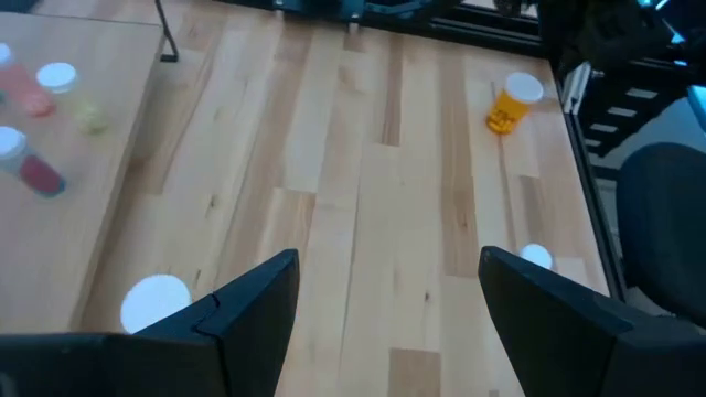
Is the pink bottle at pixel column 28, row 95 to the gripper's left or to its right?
left
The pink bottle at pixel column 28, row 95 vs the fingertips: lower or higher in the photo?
higher
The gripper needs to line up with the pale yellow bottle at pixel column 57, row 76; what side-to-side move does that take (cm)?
left: 24.7 centimetres
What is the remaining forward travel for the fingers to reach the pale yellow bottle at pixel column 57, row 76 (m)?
about 0.199 metres
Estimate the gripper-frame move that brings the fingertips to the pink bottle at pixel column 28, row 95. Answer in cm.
left: 30.4 centimetres / up: 3.7 centimetres / forward: 23.2 centimetres
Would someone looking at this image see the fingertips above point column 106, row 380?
yep
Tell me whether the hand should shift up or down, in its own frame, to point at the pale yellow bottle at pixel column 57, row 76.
up
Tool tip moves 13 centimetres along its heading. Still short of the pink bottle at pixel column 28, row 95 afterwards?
yep
